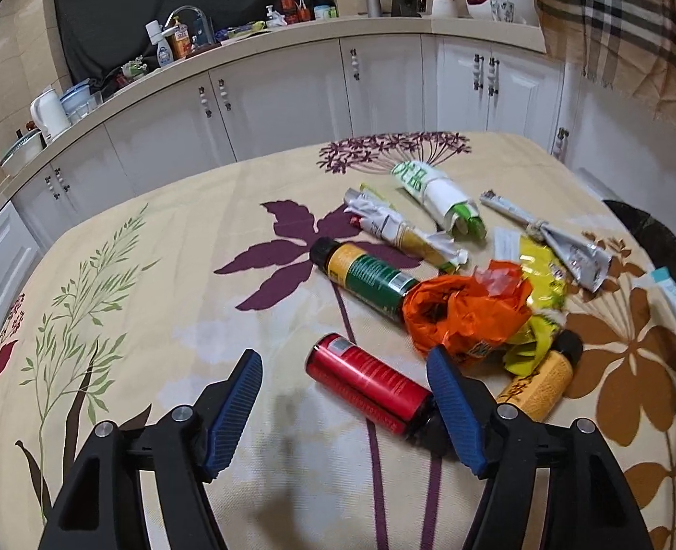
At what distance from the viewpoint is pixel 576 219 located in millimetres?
179

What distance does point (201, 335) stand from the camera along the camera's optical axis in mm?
162

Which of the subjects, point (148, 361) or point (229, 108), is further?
point (229, 108)

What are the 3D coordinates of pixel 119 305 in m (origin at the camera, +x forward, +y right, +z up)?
(0.192, -0.180, -0.024)

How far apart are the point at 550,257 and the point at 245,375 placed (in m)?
0.168

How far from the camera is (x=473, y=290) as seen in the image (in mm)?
112

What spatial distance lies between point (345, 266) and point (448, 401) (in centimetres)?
9.0

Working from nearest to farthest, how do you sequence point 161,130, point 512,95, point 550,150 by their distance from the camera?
1. point 550,150
2. point 512,95
3. point 161,130

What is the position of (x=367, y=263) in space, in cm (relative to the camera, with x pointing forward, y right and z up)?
(15.1, 1.5, 0.6)

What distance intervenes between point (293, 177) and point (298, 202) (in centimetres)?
4.8

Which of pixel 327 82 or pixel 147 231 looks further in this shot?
pixel 327 82

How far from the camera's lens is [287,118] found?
2.992 ft

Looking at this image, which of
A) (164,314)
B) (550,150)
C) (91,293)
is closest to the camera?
(164,314)

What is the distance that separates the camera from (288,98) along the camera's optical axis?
0.860m

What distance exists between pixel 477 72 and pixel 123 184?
1286 millimetres

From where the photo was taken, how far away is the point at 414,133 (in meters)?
0.307

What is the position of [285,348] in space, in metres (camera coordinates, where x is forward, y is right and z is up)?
(0.149, -0.027, -0.039)

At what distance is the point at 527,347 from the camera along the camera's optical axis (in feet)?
0.349

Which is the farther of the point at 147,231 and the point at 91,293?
the point at 147,231

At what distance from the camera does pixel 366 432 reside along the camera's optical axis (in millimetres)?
116

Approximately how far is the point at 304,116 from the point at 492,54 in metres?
0.655

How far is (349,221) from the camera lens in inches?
8.41

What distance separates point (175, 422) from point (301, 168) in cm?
26.3
